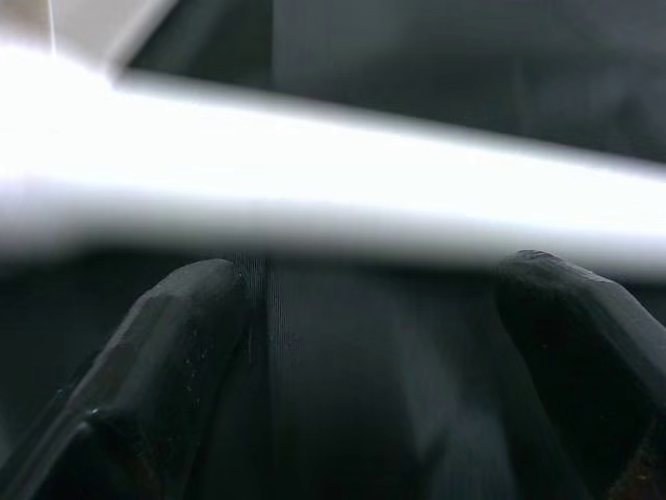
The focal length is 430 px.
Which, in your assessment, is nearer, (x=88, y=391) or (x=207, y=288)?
(x=88, y=391)

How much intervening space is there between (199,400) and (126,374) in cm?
1.9

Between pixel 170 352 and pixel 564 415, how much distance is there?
0.07 meters

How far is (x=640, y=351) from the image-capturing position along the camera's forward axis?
6.1cm

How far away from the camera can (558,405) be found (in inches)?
3.03

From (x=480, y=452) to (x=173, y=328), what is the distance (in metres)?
0.07

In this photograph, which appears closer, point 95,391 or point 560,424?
point 95,391

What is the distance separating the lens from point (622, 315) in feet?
0.21

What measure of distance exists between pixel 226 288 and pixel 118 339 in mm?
26

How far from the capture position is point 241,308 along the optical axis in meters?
0.10

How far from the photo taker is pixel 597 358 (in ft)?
0.22

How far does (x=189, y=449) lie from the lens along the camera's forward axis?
73mm

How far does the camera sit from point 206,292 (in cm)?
7.9

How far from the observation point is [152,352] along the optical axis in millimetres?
62

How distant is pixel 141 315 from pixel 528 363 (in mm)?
76

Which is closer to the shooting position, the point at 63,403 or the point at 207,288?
the point at 63,403

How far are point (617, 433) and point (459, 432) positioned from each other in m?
0.04

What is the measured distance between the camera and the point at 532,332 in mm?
85

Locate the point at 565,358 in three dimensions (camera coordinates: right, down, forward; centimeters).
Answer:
(4.0, 1.9, 7.3)

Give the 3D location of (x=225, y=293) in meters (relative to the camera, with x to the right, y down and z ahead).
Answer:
(-0.023, 0.009, 0.086)

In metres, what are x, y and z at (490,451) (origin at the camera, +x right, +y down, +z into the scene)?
(0.033, 0.044, 0.092)
